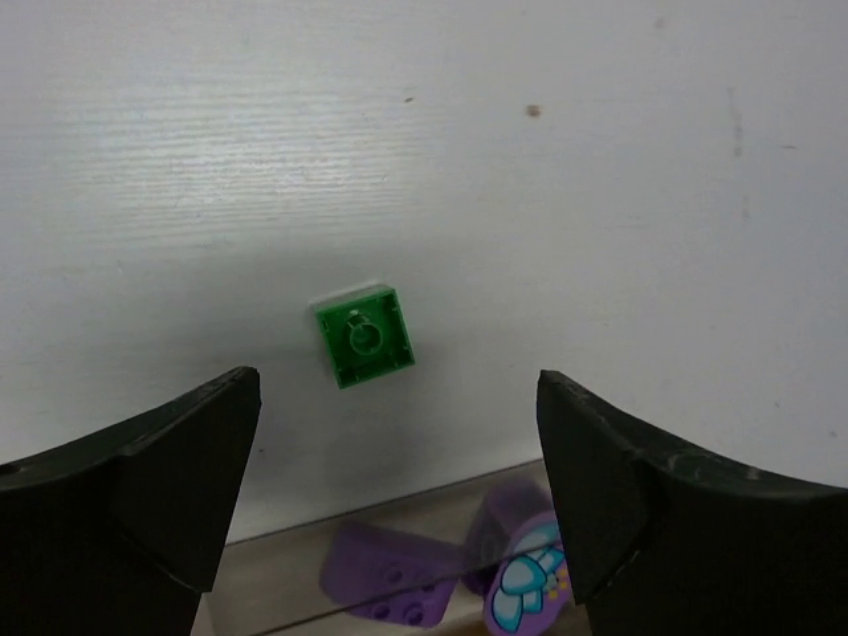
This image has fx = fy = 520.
**Question:** how much do we shift the wrist sideways to center the fingers on the square green brick seen at (361, 323)
Answer in centimeters.
**Answer:** left by 1.5

**Question:** how far ahead of the gripper tips is the square green brick seen at (361, 323) along its axis
Answer in centimeters.
**Answer:** 4.4

**Question:** Distance of the purple brick seen at (395, 577) from the gripper fingertips? Answer in centimeters.
**Answer:** 11.9

